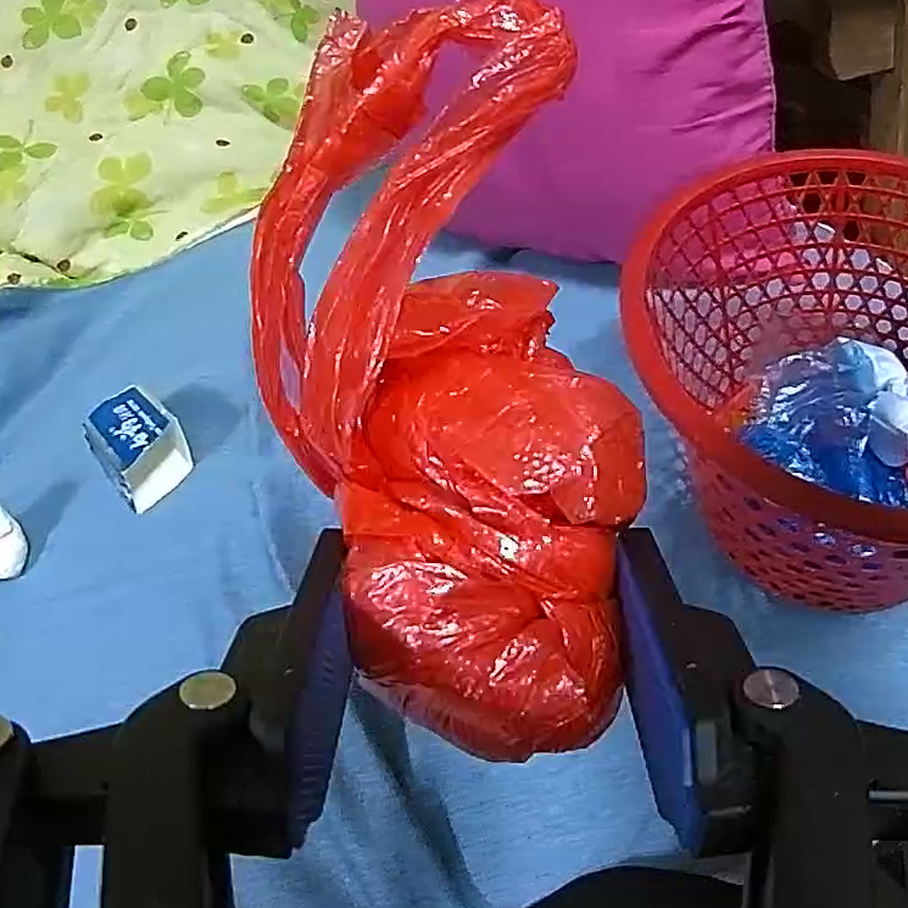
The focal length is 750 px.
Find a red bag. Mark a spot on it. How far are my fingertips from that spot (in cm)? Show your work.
Where the fingertips would meet: pixel (475, 551), depth: about 13.1 cm
Red bag: pixel (482, 468), depth: about 10.7 cm
Ahead = object depth - fingertip depth = 10.7 - 13.1 = -2.4 cm
Right of the fingertips: about 0.1 cm
Down from the fingertips: about -1.9 cm
Total distance = sqrt(ahead^2 + right^2 + down^2) = sqrt((-2.4)^2 + 0.1^2 + (-1.9)^2) = 3.1 cm
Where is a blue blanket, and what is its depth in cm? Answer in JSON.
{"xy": [428, 848], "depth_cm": 27.2}
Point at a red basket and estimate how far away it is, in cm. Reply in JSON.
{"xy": [780, 254], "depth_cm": 39.3}
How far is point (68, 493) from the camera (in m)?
0.53
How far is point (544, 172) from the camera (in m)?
0.50
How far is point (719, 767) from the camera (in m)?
0.07
